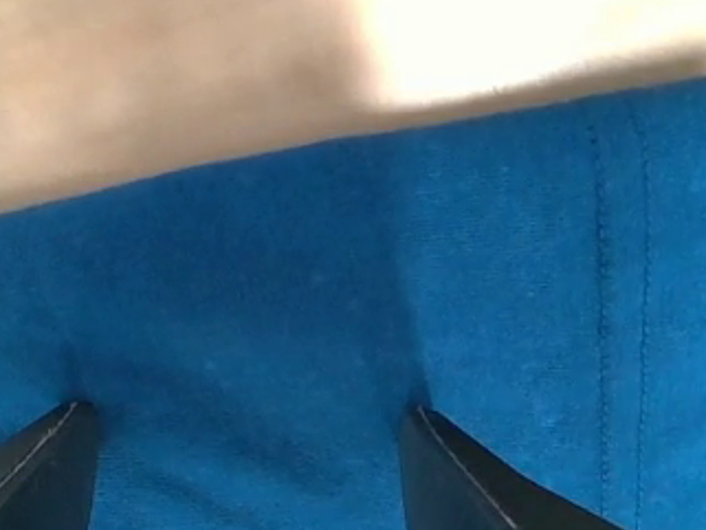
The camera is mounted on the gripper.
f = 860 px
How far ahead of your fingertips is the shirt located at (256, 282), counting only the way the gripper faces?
1.1 cm

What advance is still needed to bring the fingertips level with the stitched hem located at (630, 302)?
1.1 cm

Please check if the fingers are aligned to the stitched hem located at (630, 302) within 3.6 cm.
No

